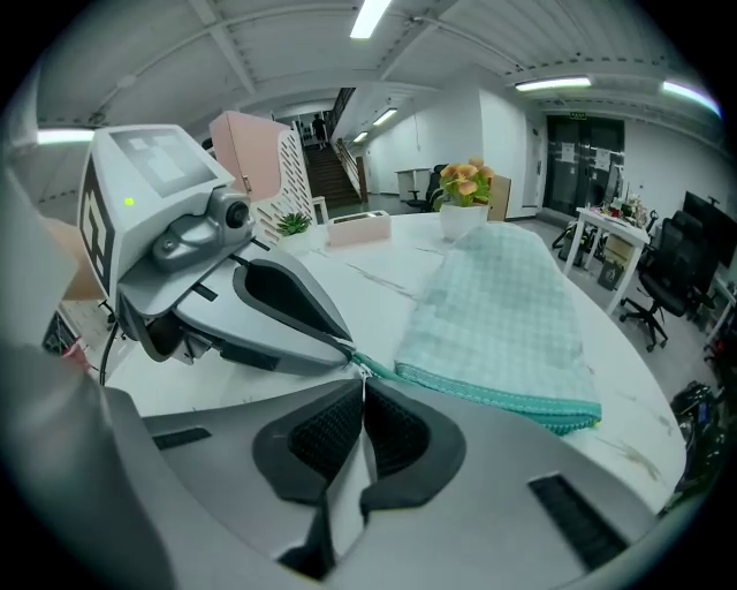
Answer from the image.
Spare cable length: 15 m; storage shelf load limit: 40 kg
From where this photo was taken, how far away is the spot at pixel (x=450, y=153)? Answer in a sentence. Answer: The spot at pixel (x=450, y=153) appears at a camera distance of 2533 mm.
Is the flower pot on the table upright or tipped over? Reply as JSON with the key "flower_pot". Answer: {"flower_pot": "upright"}
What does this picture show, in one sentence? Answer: A fisheye view from a gripper shows a second gripper and a checked teal fabric item on a white marble-patterned table, with potted plants and an office space behind.
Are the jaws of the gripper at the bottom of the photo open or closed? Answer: Closed or nearly closed
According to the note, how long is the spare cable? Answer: 15 m
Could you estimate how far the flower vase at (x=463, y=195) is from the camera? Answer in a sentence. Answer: The scene depth at the flower vase at (x=463, y=195) is 239 mm.
